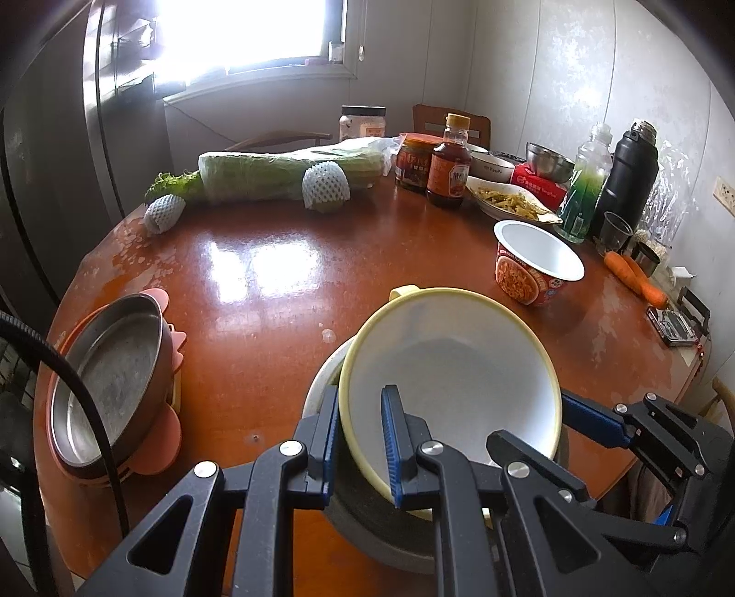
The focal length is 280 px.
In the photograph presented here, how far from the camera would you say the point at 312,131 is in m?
1.117

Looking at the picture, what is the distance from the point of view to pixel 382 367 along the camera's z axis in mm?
139

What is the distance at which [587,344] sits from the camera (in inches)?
8.98

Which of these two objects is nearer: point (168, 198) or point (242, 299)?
point (242, 299)

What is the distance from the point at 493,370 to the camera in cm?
15.2

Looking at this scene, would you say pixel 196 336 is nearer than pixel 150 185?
Yes

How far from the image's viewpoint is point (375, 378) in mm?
134

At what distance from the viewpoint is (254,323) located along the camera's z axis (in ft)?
0.728

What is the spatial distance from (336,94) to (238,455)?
143.9cm

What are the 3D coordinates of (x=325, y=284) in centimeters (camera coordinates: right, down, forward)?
(-3.7, -3.5, 26.1)

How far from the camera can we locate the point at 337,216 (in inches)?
14.07

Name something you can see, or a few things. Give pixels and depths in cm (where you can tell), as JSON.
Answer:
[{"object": "green bottle", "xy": [586, 188], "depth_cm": 31.8}, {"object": "larger grey metal bowl", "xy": [381, 528], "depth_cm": 9.4}, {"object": "round table", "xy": [266, 285], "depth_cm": 25.5}, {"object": "wrapped cabbage", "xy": [285, 177], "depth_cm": 34.8}, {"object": "instant noodle cup", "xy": [535, 261]}, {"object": "black flask", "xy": [627, 178]}]

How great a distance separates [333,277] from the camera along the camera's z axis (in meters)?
0.268

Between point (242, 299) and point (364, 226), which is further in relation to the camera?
point (364, 226)

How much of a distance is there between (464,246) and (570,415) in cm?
25.9

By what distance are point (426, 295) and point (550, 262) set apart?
0.773 feet

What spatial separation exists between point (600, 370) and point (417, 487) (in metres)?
0.260

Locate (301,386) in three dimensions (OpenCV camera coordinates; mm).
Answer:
(-44, 45, 187)
